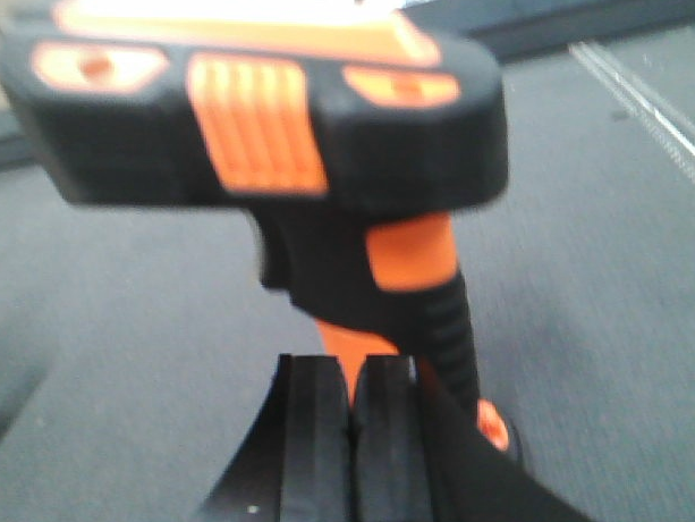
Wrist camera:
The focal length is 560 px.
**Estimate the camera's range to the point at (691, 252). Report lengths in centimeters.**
Approx. 28.5 cm

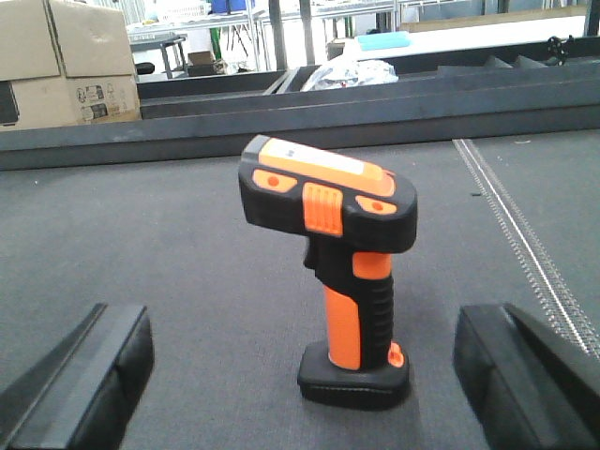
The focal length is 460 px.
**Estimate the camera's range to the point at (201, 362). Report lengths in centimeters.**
Approx. 37.9 cm

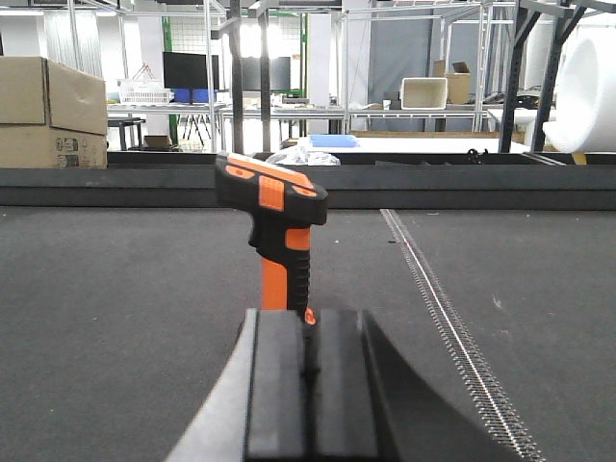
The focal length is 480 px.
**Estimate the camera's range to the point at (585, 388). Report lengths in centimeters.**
Approx. 39.8 cm

